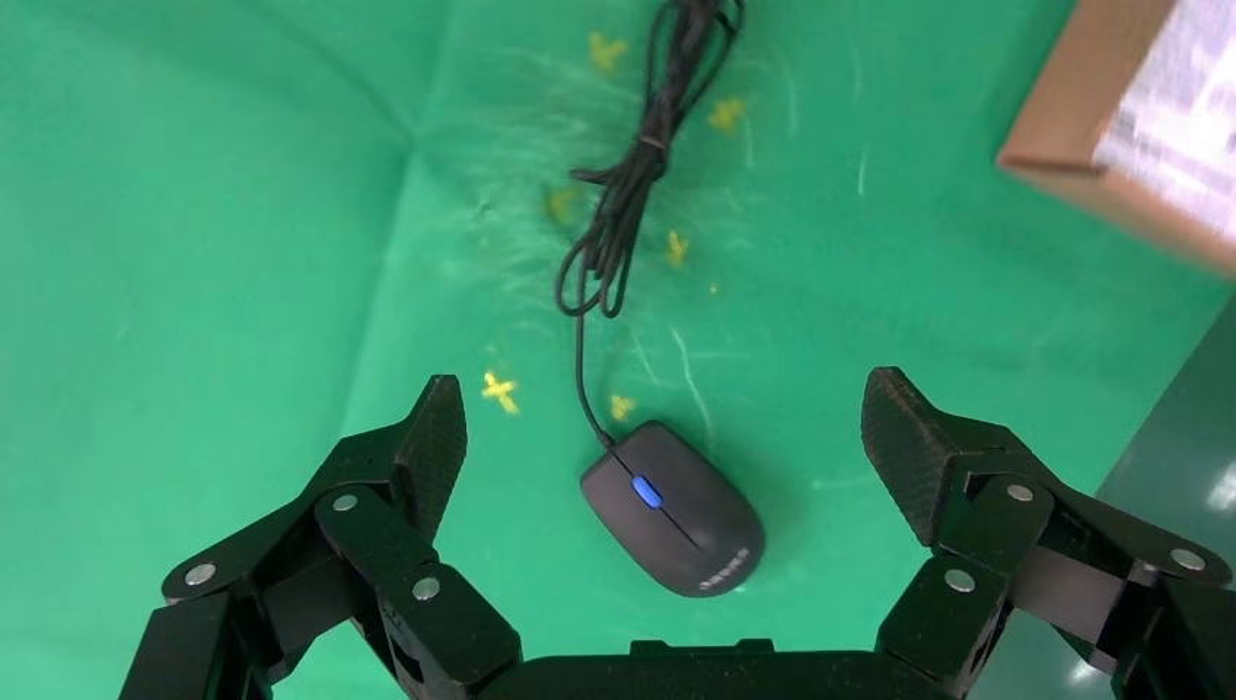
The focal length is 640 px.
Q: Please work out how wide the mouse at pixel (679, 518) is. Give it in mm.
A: 60
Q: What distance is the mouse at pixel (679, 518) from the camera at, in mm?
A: 306
